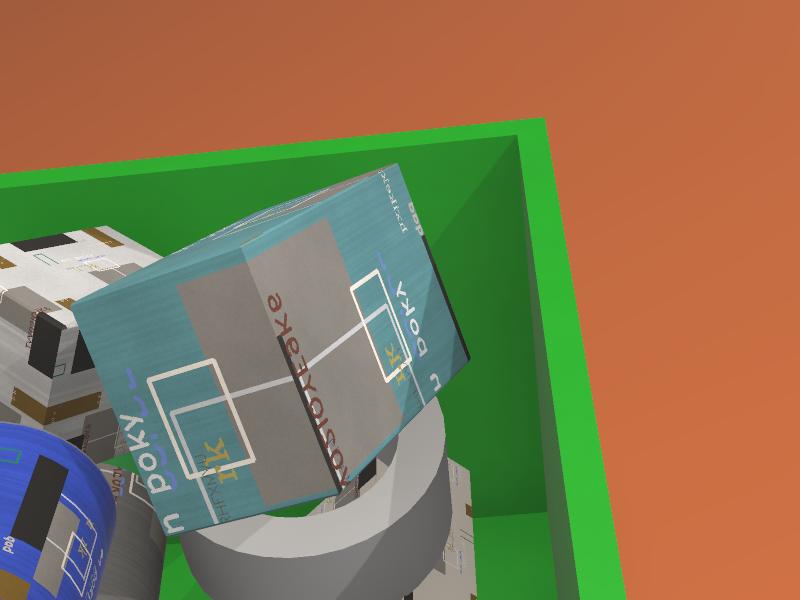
Query: Order the point at <310, 314> and the point at <530, 468> by distance to the camera: which is closest?
Result: The point at <310, 314>.
Query: How far back from the lens is the point at <283, 24>? No need to be exact.
Result: 1.22 meters.
Query: Pick the nearer of the point at <361, 391> and the point at <489, 554>.
Result: The point at <361, 391>.
